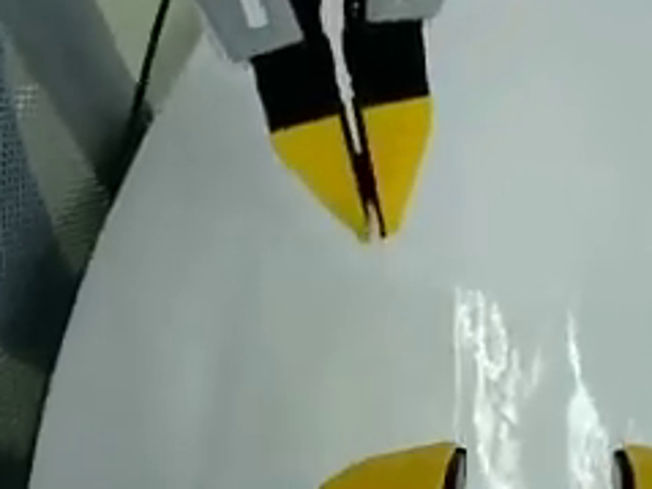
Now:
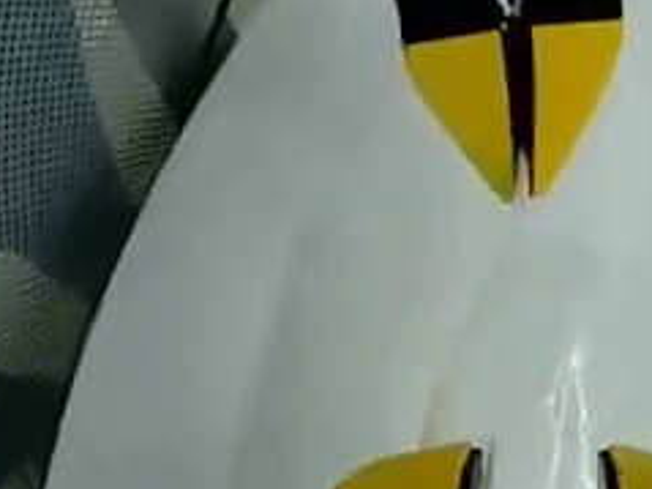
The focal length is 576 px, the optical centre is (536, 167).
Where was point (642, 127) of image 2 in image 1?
[526, 164]
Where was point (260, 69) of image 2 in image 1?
[177, 145]
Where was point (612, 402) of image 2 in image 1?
[518, 415]
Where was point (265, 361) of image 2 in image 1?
[205, 403]
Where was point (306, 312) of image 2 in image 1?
[236, 357]
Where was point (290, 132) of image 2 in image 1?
[208, 199]
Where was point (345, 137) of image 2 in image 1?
[256, 200]
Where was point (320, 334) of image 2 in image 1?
[250, 375]
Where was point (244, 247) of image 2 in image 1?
[177, 304]
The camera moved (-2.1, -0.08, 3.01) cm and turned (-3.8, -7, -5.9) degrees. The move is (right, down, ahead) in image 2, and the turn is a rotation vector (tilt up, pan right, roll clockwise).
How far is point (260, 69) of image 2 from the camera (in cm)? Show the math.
Same point in image 1: (177, 145)
Lens distortion: too large to triangulate
Depth by eye: about 23.5 cm
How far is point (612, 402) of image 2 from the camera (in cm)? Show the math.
Same point in image 1: (518, 415)
Lens distortion: too large to triangulate
Depth by eye: about 23.3 cm
